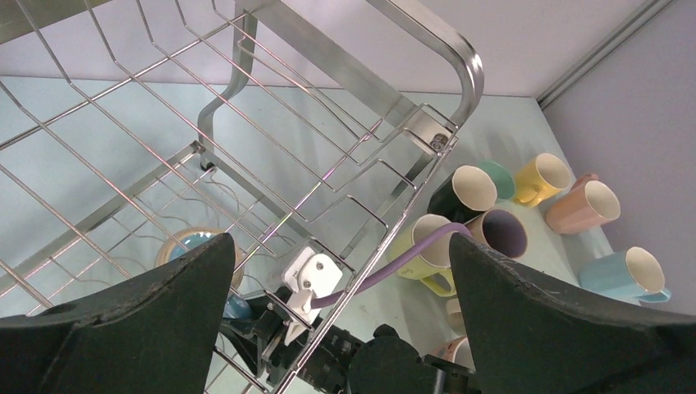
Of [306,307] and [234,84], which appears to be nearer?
[306,307]

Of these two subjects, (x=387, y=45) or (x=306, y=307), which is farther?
(x=387, y=45)

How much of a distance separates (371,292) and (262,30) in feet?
1.507

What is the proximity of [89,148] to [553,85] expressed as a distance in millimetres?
1002

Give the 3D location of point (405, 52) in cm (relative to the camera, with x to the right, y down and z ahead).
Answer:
(10.6, -28.3, 68.1)

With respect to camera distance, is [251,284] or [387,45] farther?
[387,45]

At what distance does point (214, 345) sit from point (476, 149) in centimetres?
75.0

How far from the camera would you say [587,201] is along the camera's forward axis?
0.642 metres

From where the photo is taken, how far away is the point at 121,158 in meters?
0.540

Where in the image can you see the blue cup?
(187, 244)

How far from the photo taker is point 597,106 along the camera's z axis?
0.820m

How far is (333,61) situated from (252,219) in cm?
35.3

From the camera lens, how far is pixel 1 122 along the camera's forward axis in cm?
51.1

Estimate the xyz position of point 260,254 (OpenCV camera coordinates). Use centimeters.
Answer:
(-13.5, 8.4, 53.3)

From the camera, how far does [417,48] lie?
67.9cm

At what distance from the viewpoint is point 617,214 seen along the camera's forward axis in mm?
642

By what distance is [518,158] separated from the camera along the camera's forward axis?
0.804 m

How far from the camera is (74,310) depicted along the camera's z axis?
0.073m
